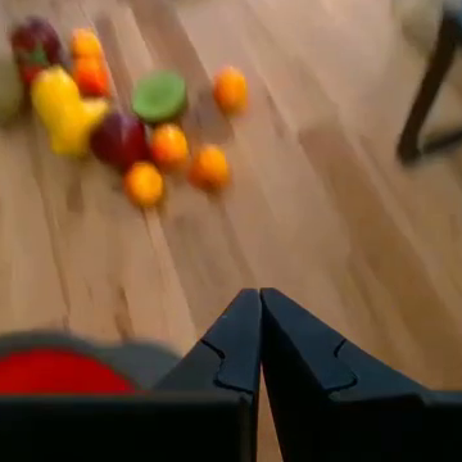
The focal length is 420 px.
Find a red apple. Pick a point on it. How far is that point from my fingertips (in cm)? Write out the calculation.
Where the fingertips would meet: at (266, 302), depth ≈ 10.9 cm
Red apple: at (118, 143), depth ≈ 33.5 cm
Forward = object depth − fingertip depth = 33.5 − 10.9 = 22.6 cm
Right of the fingertips ≈ -9.7 cm
Down from the fingertips ≈ -9.0 cm
Straight-line distance = √(forward² + right² + down²) = √(22.6² + (-9.7)² + (-9.0)²) = 26.2 cm
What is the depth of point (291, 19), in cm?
40.6
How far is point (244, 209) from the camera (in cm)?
33.3
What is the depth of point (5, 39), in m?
0.476
